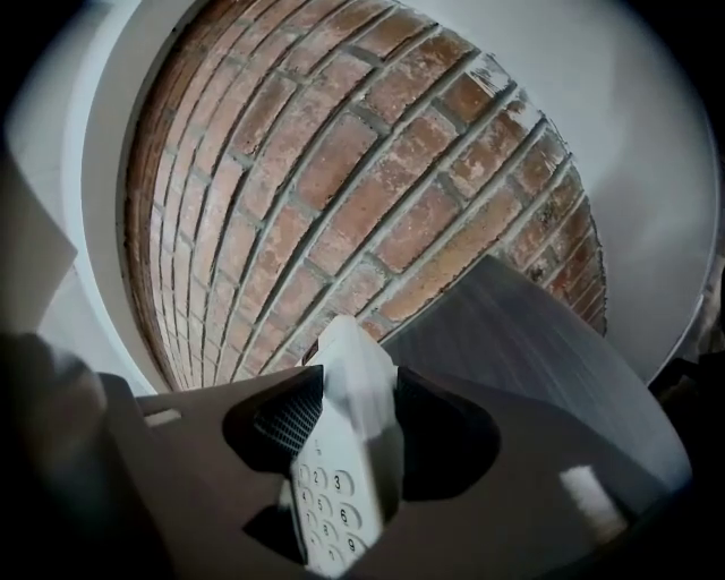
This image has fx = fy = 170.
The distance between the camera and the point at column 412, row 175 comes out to 0.17 m.
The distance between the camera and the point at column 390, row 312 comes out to 0.25 m.
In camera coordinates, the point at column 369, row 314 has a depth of 0.26 m.
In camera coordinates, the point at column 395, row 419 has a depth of 0.08 m.
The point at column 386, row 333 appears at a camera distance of 0.27 m.
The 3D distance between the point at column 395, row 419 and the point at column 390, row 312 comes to 0.18 m.
